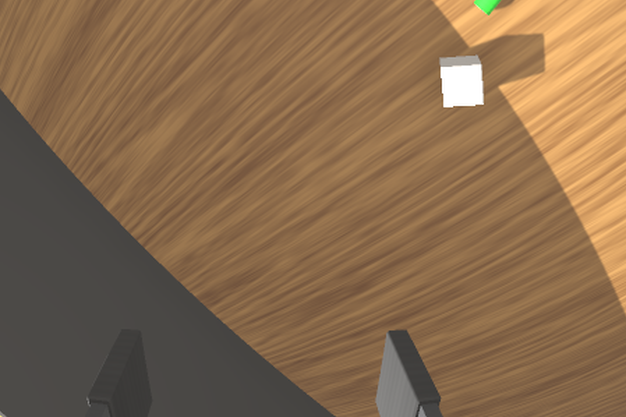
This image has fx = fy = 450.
Operator: pointing line of jaws within 2 centimetres of the point at <307, 130>
Answer yes or no.
Robot: No.
Operator: pointing line of jaws within 5 centimetres of the point at <215, 32>
Answer yes or no.
Robot: No.
Operator: Okay so which is closer to the fingers, the cube or the point at <421, 322>?
Robot: The cube.
